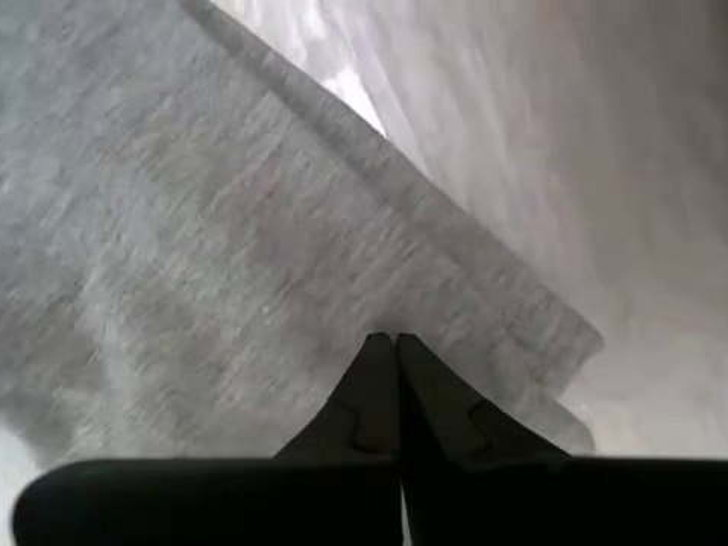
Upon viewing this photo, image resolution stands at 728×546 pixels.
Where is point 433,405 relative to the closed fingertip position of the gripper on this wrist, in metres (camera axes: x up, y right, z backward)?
(0.000, 0.005, 0.037)

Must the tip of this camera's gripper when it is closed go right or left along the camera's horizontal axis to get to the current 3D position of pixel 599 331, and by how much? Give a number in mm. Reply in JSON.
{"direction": "right", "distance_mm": 61}

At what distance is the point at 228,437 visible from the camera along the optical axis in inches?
4.89

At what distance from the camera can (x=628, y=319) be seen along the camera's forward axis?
0.142 m

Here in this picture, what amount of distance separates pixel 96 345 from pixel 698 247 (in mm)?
166

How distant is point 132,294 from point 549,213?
0.113 m

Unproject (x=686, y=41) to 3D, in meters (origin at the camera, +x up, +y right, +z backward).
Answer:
(0.065, 0.090, -0.140)

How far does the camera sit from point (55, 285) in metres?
0.118

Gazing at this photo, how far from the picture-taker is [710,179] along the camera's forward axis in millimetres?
142

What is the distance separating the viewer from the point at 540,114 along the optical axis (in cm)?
13.8

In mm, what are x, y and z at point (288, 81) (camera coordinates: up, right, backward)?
(50, -20, -128)

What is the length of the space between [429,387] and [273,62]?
0.095 m

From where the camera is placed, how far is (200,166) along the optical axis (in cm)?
12.2

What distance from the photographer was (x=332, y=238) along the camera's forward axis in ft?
0.416

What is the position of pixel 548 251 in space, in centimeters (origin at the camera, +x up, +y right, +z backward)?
(0.6, 5.1, -13.9)

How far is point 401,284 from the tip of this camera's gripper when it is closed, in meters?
0.025

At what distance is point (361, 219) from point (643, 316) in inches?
3.37

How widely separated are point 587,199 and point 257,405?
0.106 metres

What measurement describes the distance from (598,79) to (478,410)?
4.38 inches

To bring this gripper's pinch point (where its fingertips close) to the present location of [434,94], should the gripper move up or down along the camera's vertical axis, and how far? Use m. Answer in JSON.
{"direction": "up", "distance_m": 0.068}

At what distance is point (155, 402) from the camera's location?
4.73 inches

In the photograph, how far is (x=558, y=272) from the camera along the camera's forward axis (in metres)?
0.139
